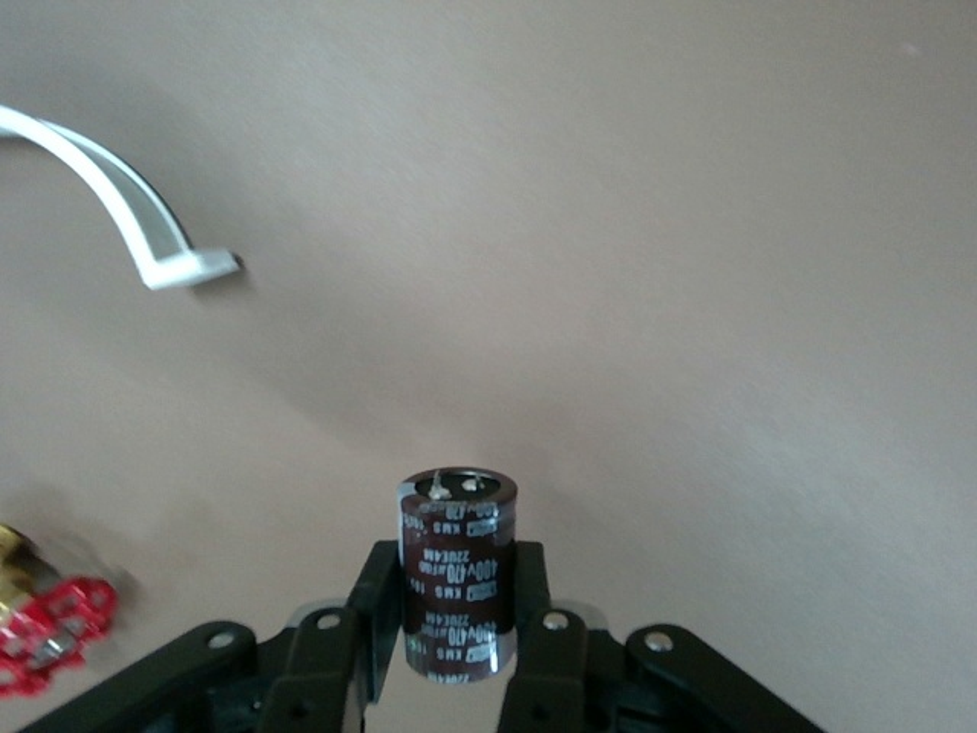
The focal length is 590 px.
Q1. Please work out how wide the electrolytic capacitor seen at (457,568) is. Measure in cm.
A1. From the image, the width of the electrolytic capacitor seen at (457,568) is estimated at 2.7 centimeters.

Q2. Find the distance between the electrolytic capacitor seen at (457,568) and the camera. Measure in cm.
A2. The electrolytic capacitor seen at (457,568) lies at roughly 14.0 centimeters from the camera.

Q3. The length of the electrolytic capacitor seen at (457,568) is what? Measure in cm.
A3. The maximum extent of the electrolytic capacitor seen at (457,568) is roughly 5.3 centimeters.

